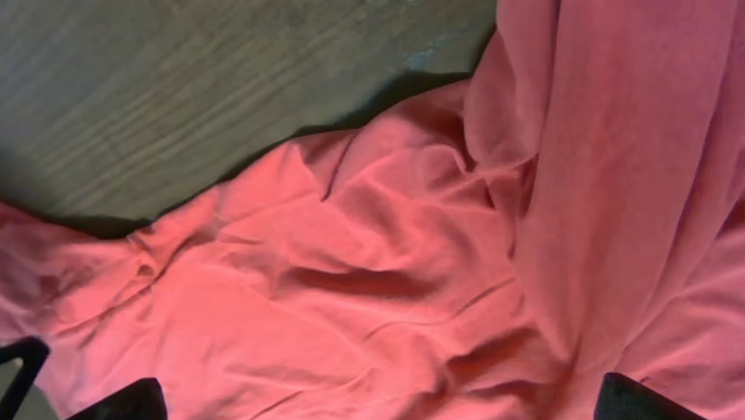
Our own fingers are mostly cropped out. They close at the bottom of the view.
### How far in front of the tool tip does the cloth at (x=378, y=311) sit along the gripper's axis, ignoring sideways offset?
about 0.159 metres

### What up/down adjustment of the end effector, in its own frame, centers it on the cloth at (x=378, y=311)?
down: 0.076 metres

